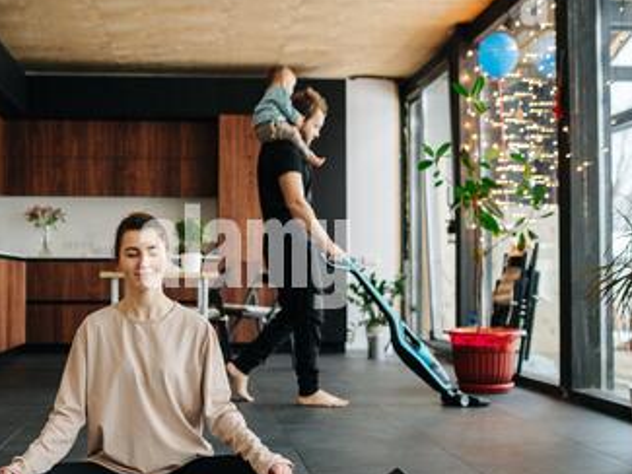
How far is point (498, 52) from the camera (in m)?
5.008
